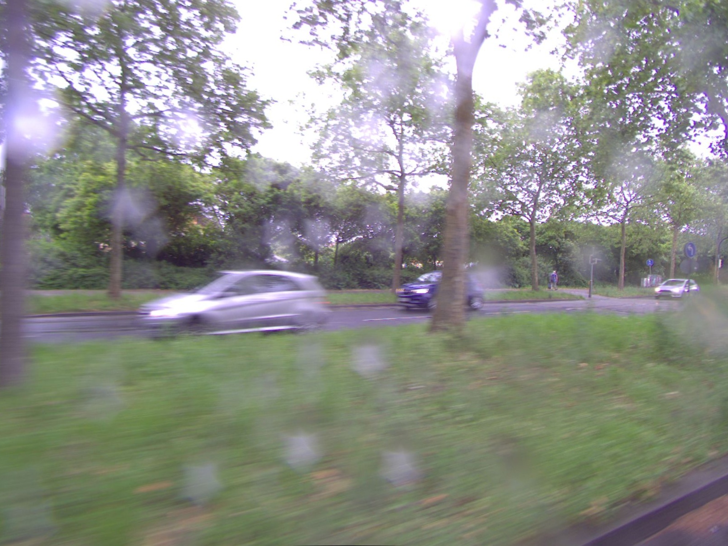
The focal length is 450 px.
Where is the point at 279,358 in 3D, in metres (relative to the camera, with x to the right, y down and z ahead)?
(-1.30, 1.26, 6.86)

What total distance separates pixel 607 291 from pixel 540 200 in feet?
29.5

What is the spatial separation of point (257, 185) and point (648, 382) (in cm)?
1742

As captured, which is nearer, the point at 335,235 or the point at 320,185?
the point at 320,185

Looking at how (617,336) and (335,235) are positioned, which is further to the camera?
(335,235)

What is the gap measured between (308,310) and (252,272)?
51.0ft

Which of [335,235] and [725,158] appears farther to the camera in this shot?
[335,235]

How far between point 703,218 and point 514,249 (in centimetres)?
2705

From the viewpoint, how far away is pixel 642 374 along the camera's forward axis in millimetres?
5604

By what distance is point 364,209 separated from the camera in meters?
29.5

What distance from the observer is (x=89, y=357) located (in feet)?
21.4

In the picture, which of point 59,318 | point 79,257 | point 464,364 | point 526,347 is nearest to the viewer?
point 464,364

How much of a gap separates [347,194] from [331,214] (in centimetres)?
148

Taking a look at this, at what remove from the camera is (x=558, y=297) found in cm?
2860

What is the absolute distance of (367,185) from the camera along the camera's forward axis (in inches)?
1057

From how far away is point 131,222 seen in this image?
21.0m

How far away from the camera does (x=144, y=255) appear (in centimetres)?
2818

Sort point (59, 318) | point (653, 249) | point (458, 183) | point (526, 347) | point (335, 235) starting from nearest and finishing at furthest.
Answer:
1. point (526, 347)
2. point (458, 183)
3. point (59, 318)
4. point (335, 235)
5. point (653, 249)

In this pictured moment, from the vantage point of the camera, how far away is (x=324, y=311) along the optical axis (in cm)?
1148

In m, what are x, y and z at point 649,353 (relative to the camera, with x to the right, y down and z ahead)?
(4.01, 1.09, 6.41)

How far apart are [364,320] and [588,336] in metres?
8.81

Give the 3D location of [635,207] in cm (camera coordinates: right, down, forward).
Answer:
(2250, -524, 3786)

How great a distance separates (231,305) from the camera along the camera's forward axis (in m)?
10.2
